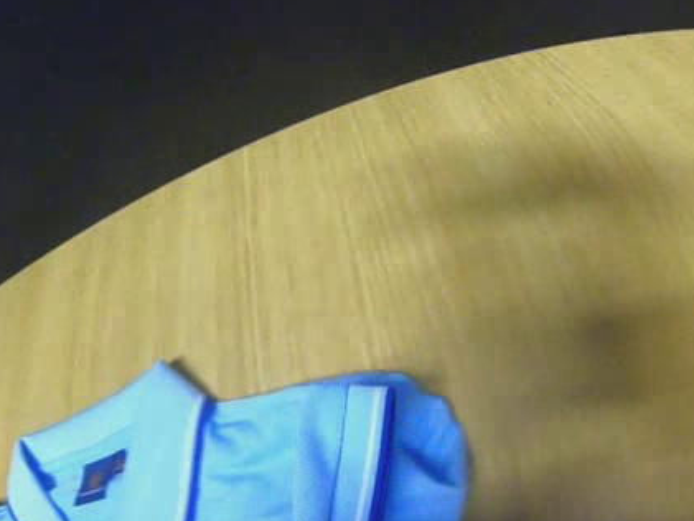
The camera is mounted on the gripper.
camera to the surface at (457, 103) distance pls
about 287 mm

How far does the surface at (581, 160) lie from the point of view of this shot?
about 234 mm

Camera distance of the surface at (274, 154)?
about 321 mm

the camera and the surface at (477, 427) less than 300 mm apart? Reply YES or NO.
YES

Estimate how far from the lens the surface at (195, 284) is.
about 289 mm

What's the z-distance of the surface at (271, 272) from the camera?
about 270 mm

